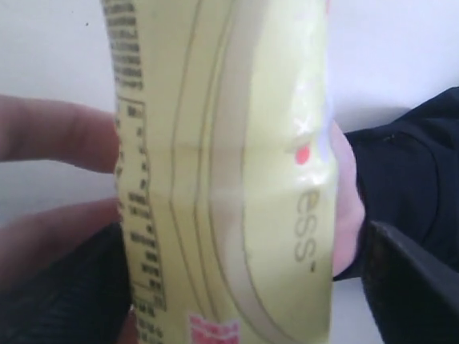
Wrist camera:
**How much space is there between your fingertips and the yellow bottle seen at (226, 171)? Measure in centimetres. Reply in plain English.**
Straight-line range from the fingertips to the yellow bottle seen at (226, 171): 5.6 cm.

